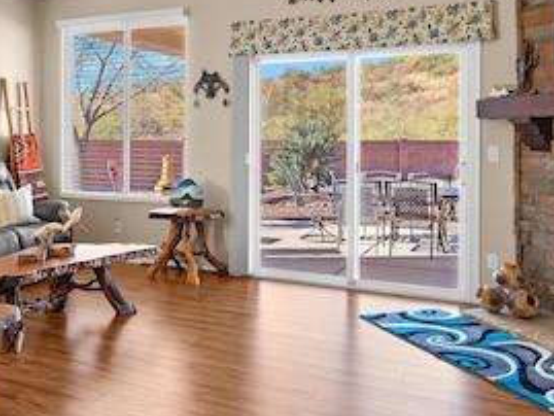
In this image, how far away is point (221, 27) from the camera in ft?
19.3

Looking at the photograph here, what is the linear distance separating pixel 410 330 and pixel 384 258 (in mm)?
1318

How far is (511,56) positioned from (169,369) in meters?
3.36

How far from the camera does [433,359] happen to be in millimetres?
4000

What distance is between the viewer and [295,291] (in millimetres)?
5550

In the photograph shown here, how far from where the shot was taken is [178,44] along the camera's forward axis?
20.0 feet

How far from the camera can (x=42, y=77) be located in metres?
6.63

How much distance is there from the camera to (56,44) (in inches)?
257

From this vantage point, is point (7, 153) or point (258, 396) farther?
point (7, 153)

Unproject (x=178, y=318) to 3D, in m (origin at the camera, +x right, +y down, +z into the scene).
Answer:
(-0.70, 0.75, 4.59)

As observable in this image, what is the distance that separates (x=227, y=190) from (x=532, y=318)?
259 centimetres

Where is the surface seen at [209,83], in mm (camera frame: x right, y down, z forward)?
(-638, -1154, 5958)

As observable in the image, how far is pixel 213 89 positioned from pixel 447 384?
3.37m

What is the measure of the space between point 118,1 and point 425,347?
14.0 ft

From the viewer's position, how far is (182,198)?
231 inches

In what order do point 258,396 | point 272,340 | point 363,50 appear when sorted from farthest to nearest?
1. point 363,50
2. point 272,340
3. point 258,396

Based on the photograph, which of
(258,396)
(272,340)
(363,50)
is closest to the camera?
(258,396)

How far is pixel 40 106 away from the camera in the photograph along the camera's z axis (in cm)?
666

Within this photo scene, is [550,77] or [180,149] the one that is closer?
[550,77]

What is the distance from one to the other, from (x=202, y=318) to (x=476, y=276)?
6.98 ft

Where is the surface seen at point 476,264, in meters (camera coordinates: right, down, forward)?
(1.46, 0.40, 5.30)

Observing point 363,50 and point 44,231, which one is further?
point 363,50

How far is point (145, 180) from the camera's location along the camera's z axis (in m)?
6.43
